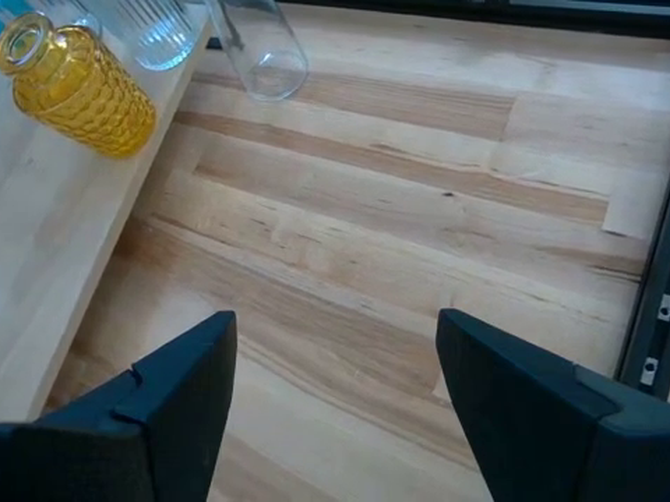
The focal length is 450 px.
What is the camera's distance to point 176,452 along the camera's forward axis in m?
0.07

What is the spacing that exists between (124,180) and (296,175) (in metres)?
0.14

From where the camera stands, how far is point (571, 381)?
7.1 cm

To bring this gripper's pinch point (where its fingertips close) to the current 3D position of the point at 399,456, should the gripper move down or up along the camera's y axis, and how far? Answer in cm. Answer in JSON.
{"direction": "down", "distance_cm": 11.0}

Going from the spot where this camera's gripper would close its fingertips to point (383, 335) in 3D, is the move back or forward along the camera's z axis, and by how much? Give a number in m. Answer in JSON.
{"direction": "forward", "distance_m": 0.198}

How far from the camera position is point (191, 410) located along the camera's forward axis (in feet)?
0.23

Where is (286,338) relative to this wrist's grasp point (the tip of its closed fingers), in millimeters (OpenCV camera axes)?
(-37, 44, 214)

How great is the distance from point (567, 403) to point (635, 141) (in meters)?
0.31

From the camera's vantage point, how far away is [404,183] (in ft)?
1.10

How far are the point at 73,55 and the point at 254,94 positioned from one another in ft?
0.50

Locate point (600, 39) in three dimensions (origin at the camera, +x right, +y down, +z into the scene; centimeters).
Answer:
(18.8, -15.0, 33.4)

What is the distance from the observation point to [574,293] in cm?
28.9

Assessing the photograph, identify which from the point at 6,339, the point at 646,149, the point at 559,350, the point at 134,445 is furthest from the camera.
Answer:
the point at 6,339

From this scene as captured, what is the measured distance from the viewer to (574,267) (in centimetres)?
29.4

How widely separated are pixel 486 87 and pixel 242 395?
0.29 m

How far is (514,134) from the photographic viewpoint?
32.8 cm

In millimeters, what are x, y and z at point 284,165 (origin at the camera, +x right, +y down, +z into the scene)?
(-42, -70, 366)

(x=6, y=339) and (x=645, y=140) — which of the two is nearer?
(x=645, y=140)

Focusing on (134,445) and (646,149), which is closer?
(134,445)

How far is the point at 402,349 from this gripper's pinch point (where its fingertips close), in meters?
0.20

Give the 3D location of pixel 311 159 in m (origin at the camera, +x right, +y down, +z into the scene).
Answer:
(-0.019, -0.073, 0.362)

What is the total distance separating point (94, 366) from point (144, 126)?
7.80 inches

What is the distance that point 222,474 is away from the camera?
0.30m

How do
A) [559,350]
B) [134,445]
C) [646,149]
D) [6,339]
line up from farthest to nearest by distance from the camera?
[6,339]
[646,149]
[559,350]
[134,445]

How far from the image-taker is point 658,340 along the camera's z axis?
0.844 feet

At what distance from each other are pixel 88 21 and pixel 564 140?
1.214ft

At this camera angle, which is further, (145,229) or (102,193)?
(145,229)
